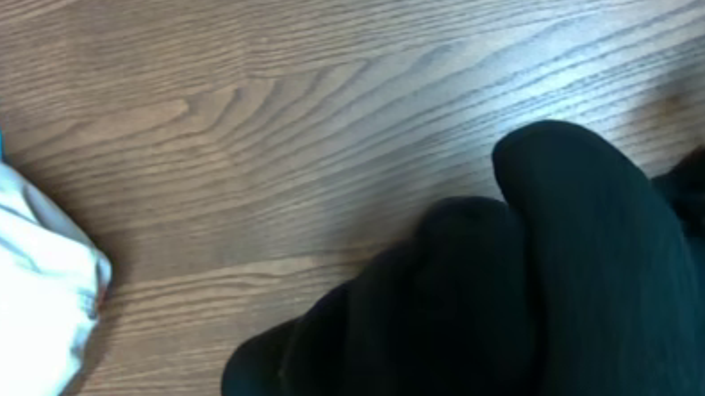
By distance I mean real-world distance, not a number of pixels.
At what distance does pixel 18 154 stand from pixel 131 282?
12.5cm

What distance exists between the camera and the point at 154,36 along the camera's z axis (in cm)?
42.5

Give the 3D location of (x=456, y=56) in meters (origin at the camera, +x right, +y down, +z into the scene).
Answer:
(0.070, -0.095, 0.386)

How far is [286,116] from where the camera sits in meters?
0.409

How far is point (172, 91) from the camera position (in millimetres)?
424

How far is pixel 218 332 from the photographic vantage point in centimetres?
42.4

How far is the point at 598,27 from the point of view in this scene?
368 mm

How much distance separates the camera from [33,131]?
0.445m

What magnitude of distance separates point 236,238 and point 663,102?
0.996 feet

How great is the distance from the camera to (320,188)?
407 mm

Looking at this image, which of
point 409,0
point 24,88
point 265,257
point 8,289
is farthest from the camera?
point 24,88

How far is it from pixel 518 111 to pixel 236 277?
0.745 ft

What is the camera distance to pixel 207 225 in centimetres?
42.3

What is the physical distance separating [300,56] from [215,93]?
6.6 cm

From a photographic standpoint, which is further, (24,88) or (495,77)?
(24,88)

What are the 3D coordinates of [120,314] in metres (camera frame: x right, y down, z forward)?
(-0.168, 0.086, 0.438)

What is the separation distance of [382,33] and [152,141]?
0.180m

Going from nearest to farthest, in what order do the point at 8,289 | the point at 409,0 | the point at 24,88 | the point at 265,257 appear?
the point at 8,289, the point at 409,0, the point at 265,257, the point at 24,88

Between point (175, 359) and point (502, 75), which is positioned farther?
point (175, 359)

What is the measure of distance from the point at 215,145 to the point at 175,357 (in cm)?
15.7

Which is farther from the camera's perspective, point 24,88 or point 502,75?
point 24,88

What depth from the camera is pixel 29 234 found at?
36.3 centimetres

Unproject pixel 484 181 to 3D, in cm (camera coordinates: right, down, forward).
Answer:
(9.0, -1.1, 38.6)
